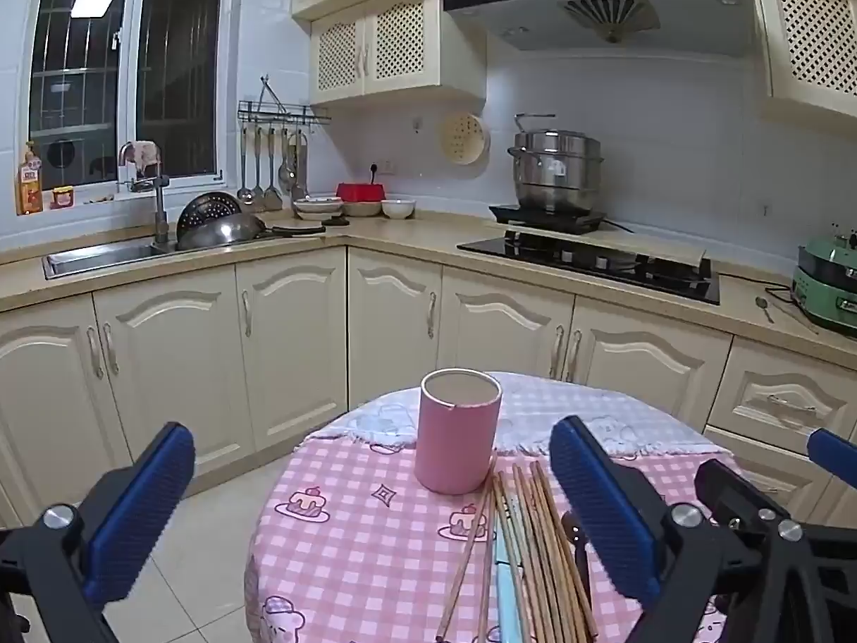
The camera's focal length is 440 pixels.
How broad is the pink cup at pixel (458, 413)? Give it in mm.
roughly 75 mm
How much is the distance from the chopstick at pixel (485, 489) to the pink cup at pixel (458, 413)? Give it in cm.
roughly 10.5 cm
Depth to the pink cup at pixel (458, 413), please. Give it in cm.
roughly 38.1 cm
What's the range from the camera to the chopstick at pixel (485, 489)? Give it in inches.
roughly 16.1 in
